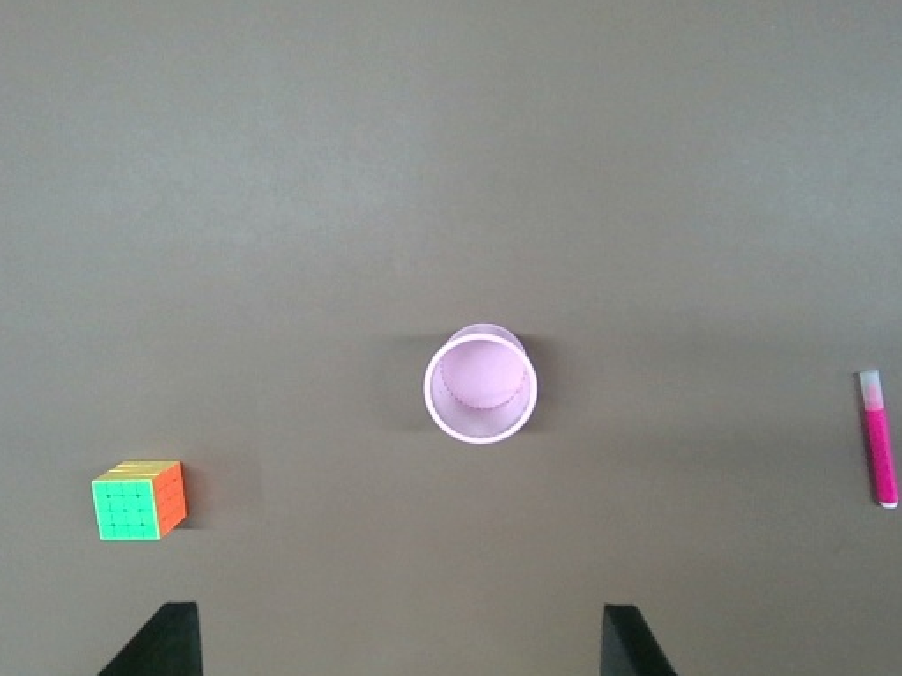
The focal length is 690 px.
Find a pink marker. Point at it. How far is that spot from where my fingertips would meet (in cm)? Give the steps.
Where the fingertips would meet: pixel (400, 649), depth ≈ 16.4 cm
Pink marker: pixel (887, 493), depth ≈ 62.4 cm
Forward = object depth − fingertip depth = 62.4 − 16.4 = 46.0 cm
Right of the fingertips ≈ 42.0 cm
Down from the fingertips ≈ 3.2 cm
Distance = √(forward² + right² + down²) = √(46.0² + 42.0² + 3.2²) = 62.4 cm
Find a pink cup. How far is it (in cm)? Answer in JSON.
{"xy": [480, 382], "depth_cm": 63.9}
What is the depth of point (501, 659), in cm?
70.5
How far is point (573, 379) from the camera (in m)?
0.637
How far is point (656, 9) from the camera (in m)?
0.565
